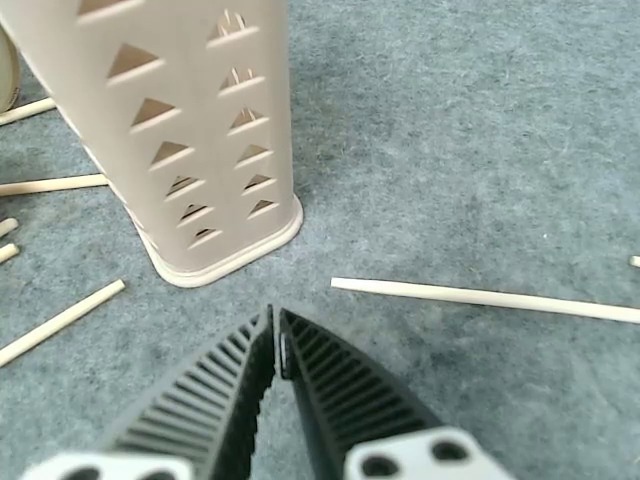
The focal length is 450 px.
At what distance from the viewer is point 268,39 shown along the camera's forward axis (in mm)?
114

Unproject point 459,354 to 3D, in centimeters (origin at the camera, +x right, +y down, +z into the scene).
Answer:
(5.6, 4.4, 17.3)

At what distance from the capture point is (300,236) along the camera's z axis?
19.7 centimetres

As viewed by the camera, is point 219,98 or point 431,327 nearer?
point 219,98

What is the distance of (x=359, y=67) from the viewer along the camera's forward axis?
242 millimetres

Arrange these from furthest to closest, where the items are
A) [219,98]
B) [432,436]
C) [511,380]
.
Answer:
1. [511,380]
2. [219,98]
3. [432,436]

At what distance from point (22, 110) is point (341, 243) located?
0.177m

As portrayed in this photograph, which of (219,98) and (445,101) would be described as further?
(445,101)

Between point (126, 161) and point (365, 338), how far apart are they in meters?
0.107

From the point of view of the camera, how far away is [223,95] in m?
0.120

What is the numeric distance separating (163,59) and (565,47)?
0.222 meters

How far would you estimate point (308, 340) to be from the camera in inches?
4.39

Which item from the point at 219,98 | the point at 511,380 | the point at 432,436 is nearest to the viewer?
the point at 432,436

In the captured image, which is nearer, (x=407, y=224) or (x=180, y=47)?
(x=180, y=47)

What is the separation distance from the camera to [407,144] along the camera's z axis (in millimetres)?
218

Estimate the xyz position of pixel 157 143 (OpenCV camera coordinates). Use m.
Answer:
(-0.041, -0.025, 0.121)

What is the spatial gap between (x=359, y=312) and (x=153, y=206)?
0.289ft

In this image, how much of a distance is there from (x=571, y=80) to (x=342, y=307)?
0.549 ft

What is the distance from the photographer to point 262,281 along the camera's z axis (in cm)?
18.7

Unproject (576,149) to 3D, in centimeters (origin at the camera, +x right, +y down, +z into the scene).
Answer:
(12.5, -4.1, 21.4)

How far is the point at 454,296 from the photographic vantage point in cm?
18.1

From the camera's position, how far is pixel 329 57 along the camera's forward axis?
9.67 inches

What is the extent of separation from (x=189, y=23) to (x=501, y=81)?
7.25 inches
